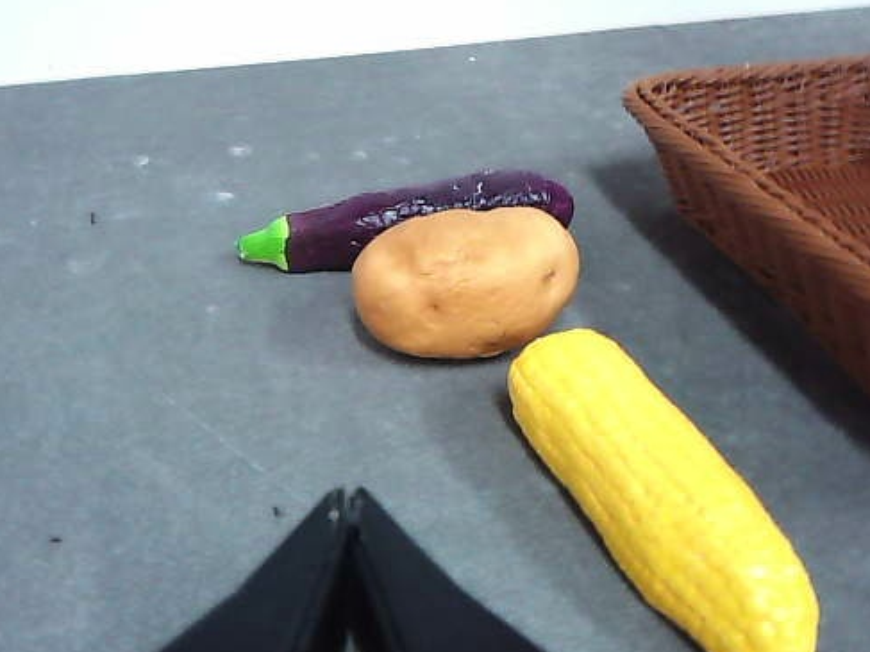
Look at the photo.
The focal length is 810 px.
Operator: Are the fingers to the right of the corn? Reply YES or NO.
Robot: NO
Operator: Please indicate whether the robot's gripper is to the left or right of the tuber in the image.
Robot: left
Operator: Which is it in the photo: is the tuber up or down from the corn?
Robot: up
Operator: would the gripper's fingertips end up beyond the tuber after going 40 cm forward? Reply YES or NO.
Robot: YES
